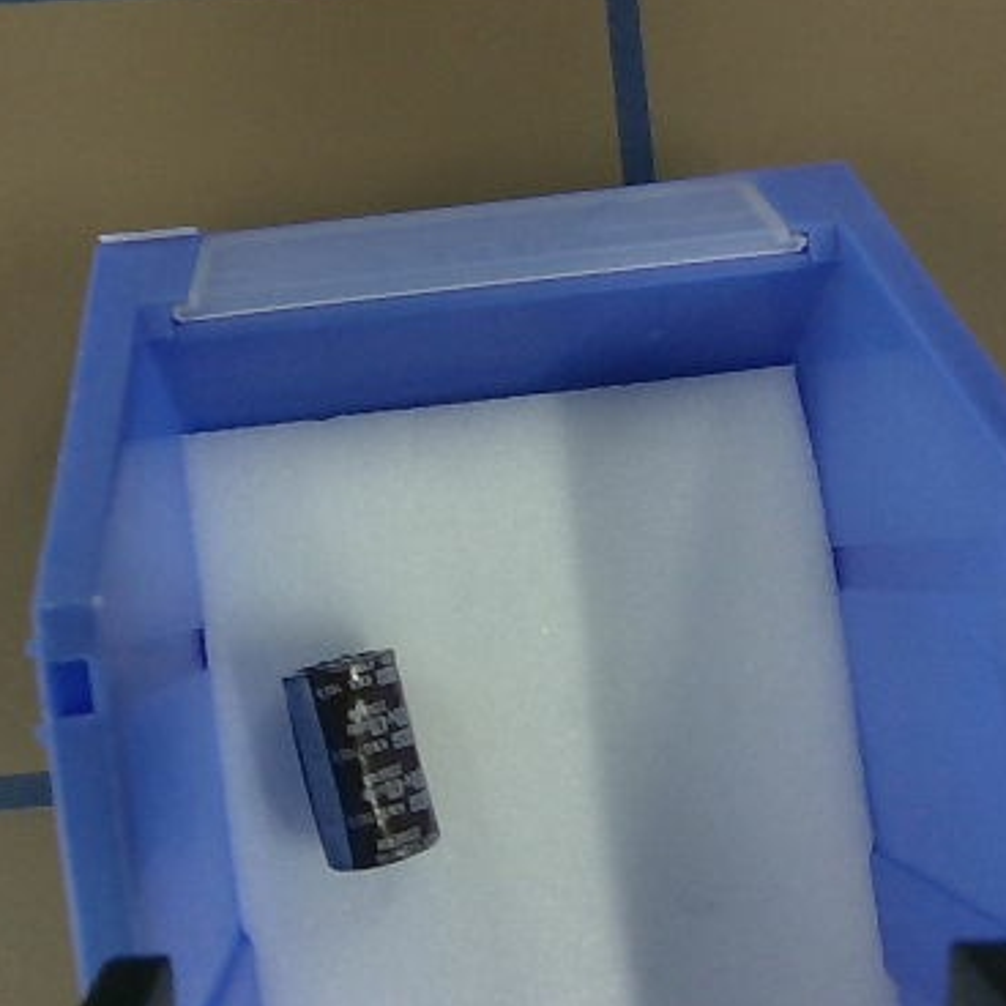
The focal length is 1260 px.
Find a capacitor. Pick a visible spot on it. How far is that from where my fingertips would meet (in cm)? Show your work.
Where the fingertips would meet: pixel (553, 975), depth ≈ 16.0 cm
Capacitor: pixel (375, 816), depth ≈ 33.8 cm
Ahead = object depth − fingertip depth = 33.8 − 16.0 = 17.8 cm
Right of the fingertips ≈ -3.5 cm
Down from the fingertips ≈ 2.4 cm
Straight-line distance = √(ahead² + right² + down²) = √(17.8² + (-3.5)² + 2.4²) = 18.3 cm
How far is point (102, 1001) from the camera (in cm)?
13.1
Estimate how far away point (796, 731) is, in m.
0.375
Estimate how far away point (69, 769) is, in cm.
24.4
